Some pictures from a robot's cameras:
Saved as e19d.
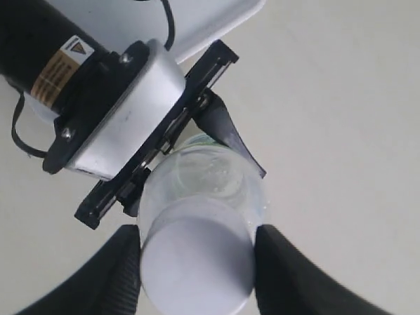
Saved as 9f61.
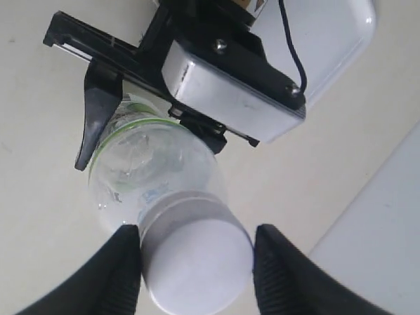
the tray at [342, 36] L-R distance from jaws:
Right by 17.7 cm
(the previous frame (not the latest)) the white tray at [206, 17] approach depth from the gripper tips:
27.2 cm
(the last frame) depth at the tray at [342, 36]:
41.2 cm
